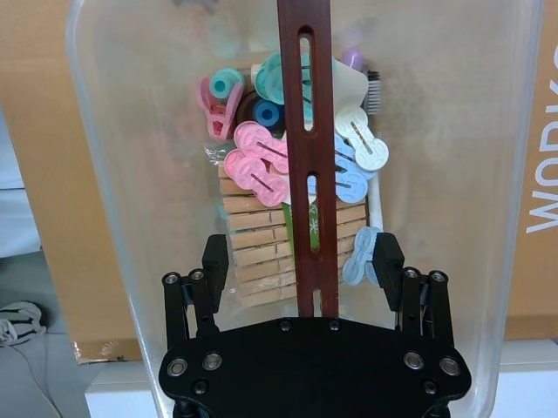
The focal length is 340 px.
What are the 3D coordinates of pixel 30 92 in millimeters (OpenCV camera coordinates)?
(-217, -103, 298)

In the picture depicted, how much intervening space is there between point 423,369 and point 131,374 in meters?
0.349

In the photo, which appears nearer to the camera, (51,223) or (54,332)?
(51,223)

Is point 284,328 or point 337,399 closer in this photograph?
point 337,399

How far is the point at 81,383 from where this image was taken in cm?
102.8

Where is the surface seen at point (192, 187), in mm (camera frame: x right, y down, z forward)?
(-78, -20, 317)

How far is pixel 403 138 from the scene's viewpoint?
0.990 ft

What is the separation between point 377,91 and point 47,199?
317 mm

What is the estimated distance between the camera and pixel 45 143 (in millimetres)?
310

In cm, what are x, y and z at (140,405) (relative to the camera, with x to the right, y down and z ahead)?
(-14.0, 20.2, 34.9)

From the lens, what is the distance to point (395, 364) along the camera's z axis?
11.0 centimetres

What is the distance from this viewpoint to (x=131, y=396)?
1.136 ft

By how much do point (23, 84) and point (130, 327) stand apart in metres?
0.255

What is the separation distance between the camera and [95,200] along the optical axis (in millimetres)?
324

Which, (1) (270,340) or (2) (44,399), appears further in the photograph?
(2) (44,399)

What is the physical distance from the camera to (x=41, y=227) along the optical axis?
13.07 inches

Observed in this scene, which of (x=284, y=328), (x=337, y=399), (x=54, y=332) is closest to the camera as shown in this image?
(x=337, y=399)

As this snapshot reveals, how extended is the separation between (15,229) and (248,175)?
553mm

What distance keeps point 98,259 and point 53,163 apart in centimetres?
10.1

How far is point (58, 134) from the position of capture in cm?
30.7

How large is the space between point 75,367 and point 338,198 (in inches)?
43.13

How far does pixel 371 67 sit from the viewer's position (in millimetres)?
278

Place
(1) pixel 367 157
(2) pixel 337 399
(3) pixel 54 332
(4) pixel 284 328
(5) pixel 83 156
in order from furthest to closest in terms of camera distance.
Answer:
(3) pixel 54 332
(5) pixel 83 156
(1) pixel 367 157
(4) pixel 284 328
(2) pixel 337 399
